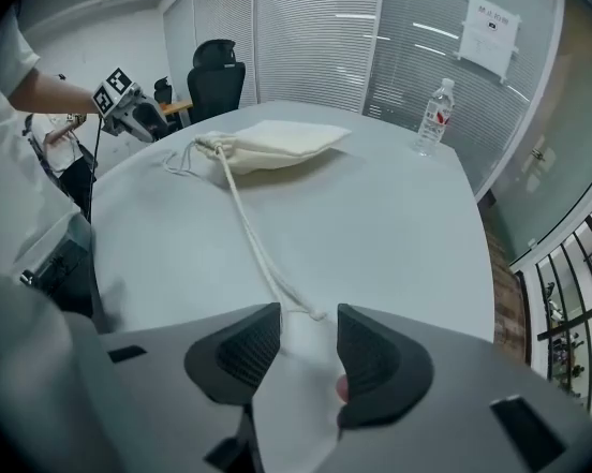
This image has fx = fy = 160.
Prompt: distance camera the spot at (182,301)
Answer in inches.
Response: 5.3 in

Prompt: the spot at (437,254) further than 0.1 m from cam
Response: Yes

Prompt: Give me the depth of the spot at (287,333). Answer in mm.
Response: 123 mm

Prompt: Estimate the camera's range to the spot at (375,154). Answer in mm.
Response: 326 mm

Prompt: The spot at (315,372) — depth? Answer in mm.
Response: 103 mm

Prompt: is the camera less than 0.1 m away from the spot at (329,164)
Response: No

